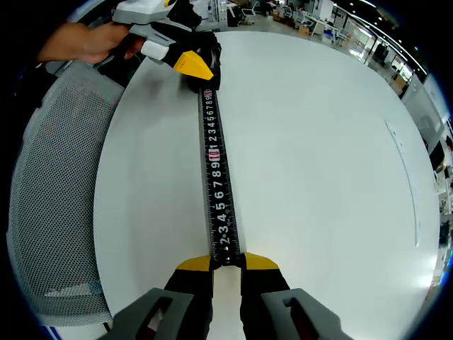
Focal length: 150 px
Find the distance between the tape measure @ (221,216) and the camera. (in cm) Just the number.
12
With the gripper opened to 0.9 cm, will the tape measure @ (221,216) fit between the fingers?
No.
